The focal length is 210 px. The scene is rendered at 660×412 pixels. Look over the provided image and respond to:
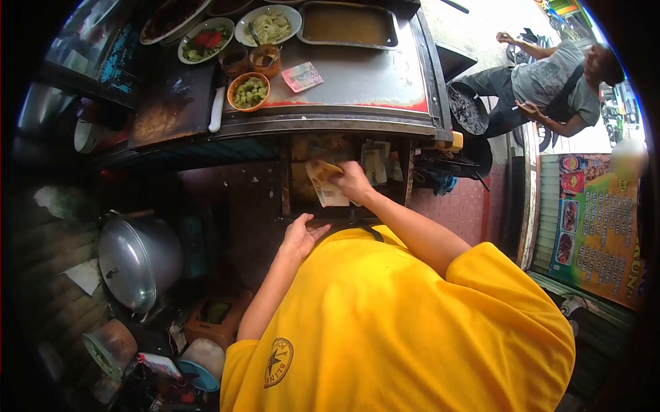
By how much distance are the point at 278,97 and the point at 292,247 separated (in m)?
0.340

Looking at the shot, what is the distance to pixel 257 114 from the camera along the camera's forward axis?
1.338 feet

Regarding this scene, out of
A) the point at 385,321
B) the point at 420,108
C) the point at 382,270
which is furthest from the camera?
the point at 420,108

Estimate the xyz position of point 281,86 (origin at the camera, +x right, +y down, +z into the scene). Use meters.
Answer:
(-0.112, -0.280, 0.407)

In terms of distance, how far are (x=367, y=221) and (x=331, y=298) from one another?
0.339 m

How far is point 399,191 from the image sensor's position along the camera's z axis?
612 mm

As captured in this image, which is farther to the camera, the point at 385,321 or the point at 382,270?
the point at 382,270

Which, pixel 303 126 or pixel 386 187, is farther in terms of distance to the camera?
pixel 386 187

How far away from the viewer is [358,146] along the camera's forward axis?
0.580 m

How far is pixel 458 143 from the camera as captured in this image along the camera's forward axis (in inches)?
18.96

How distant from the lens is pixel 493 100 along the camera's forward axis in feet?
4.559

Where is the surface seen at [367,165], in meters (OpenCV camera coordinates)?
(0.104, -0.129, 0.591)

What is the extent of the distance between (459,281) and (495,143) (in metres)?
1.859

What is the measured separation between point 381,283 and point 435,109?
448mm

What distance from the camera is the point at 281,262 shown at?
17.51 inches

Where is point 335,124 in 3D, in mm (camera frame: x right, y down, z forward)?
(9, -182, 418)

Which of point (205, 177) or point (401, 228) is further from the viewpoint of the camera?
point (205, 177)

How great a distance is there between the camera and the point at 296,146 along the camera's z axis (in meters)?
0.576

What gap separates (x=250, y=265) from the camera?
1.201 m

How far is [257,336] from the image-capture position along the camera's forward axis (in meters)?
0.330

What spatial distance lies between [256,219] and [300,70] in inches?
39.12

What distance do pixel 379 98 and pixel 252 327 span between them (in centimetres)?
56.3

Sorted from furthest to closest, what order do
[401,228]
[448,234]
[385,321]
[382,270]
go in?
1. [401,228]
2. [448,234]
3. [382,270]
4. [385,321]
